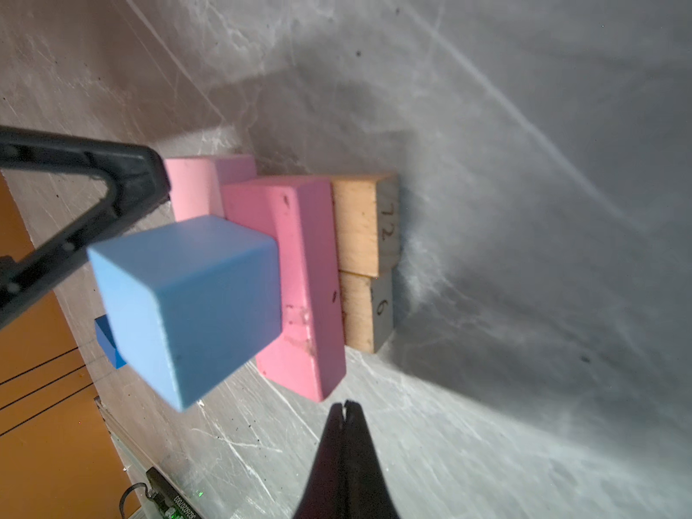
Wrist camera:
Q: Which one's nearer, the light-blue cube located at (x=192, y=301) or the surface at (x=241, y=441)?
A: The light-blue cube located at (x=192, y=301).
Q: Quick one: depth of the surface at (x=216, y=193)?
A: 8.3 cm.
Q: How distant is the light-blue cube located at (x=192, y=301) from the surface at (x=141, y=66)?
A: 13.7 cm.
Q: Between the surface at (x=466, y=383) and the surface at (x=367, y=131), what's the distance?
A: 7.8 cm.
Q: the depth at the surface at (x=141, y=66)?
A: 13.4 cm.
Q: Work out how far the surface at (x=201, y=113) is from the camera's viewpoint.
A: 12.1 cm.
